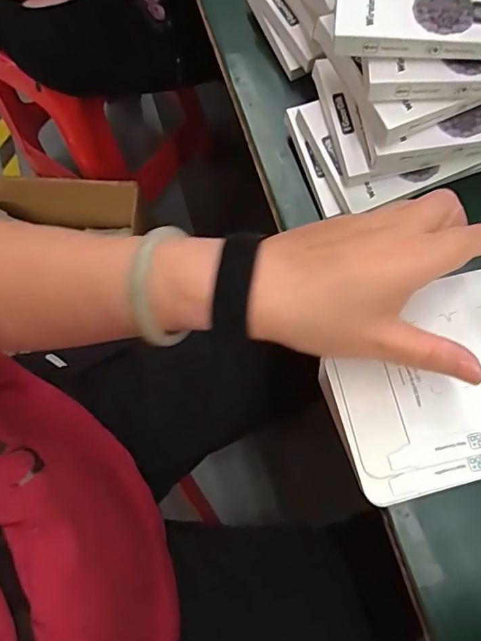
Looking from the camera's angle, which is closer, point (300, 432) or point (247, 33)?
point (247, 33)

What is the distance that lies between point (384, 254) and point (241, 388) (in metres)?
0.28

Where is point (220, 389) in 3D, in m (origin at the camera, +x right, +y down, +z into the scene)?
(-0.017, 0.071, 0.511)

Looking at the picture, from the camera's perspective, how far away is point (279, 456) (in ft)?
3.20

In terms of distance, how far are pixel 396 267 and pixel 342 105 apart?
18.9 centimetres

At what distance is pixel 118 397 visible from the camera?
1.641 ft

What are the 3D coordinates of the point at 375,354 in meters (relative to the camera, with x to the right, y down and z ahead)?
(0.076, 0.020, 0.279)

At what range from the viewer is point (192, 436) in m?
0.52

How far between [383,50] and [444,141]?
0.254 ft

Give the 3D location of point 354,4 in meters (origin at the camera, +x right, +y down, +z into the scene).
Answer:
(0.070, -0.190, 0.313)

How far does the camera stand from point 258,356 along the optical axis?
50.8cm

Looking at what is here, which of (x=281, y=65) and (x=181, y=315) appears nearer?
(x=181, y=315)

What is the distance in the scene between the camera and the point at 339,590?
0.59 metres

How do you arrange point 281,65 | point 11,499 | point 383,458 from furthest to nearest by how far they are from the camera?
point 281,65
point 11,499
point 383,458

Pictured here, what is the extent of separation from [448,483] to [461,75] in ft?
0.83

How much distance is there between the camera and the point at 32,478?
363mm

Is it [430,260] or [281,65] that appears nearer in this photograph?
[430,260]

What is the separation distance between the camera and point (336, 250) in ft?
0.90

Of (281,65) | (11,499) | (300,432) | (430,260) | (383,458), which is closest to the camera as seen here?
(430,260)

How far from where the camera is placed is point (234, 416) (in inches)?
20.37

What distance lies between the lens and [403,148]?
35.4cm

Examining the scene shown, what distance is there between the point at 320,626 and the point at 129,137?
1.21 meters

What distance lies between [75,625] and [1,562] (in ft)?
0.20
